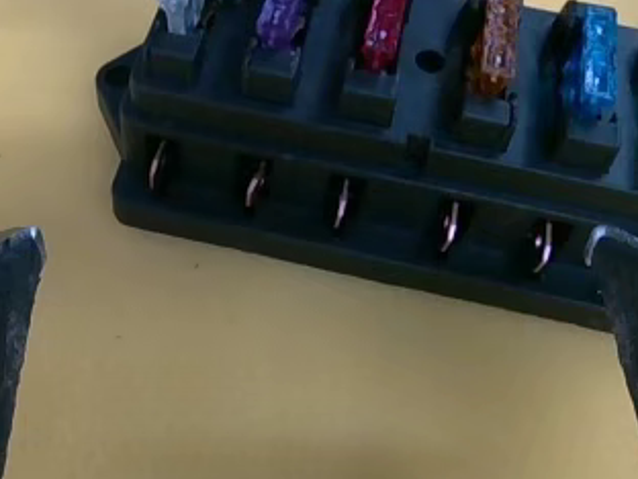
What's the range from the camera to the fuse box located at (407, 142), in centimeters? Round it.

About 13 centimeters.

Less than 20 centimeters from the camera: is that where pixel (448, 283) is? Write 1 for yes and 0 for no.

1

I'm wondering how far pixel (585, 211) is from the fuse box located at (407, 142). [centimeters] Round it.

About 3 centimeters.

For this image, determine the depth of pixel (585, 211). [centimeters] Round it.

About 13 centimeters.

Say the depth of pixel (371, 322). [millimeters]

About 138 millimeters.

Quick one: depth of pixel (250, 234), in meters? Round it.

About 0.14 meters.

